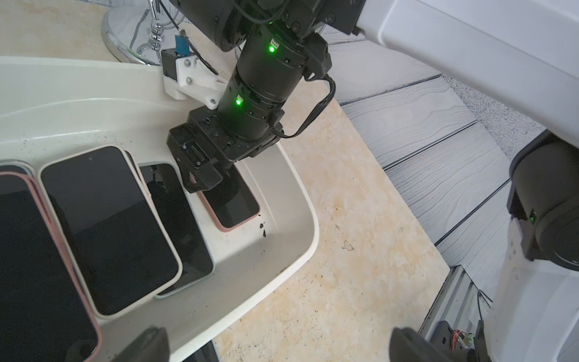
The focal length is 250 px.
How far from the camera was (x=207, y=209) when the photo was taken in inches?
12.64

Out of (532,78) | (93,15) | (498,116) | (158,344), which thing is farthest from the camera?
(498,116)

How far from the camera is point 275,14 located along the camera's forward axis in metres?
0.170

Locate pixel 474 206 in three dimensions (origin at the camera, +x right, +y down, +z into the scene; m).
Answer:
(0.430, 0.056, 0.626)

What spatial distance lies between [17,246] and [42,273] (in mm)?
24

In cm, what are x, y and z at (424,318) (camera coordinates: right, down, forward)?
(24.8, 24.1, 48.4)

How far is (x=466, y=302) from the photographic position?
58.2cm

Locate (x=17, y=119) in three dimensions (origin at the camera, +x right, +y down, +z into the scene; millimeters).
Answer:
(-269, -57, 233)

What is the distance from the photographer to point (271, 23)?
0.179 m

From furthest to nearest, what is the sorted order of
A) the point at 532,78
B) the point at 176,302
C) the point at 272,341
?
the point at 272,341 → the point at 176,302 → the point at 532,78

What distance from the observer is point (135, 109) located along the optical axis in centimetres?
31.7

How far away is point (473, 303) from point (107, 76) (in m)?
0.783

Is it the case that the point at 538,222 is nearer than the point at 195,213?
Yes

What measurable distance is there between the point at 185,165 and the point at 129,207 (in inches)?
2.56

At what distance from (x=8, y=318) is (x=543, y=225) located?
36.9 cm

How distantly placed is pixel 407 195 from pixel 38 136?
738 millimetres

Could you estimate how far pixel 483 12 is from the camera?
0.473 ft

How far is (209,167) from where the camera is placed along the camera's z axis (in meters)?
0.236

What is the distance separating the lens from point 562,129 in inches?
6.12

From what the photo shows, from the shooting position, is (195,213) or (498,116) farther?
(498,116)

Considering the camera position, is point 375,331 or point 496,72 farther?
point 375,331

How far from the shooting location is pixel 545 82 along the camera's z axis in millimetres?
148

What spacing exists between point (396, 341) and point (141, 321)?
233mm
